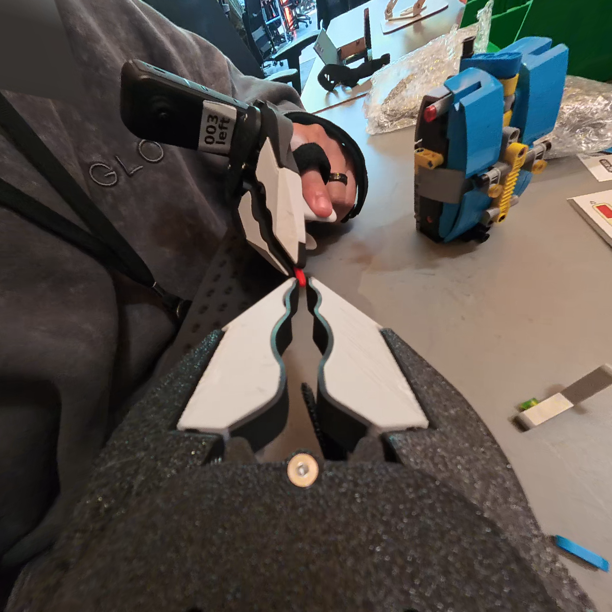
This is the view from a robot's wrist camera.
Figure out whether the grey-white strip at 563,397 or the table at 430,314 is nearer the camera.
the grey-white strip
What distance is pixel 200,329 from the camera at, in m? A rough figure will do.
around 0.24 meters
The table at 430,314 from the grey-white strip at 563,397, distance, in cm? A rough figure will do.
around 8 centimeters
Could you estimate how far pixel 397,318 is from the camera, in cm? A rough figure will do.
around 20 centimeters
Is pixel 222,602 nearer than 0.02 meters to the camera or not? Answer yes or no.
no
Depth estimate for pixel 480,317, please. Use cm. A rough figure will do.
around 18 centimeters
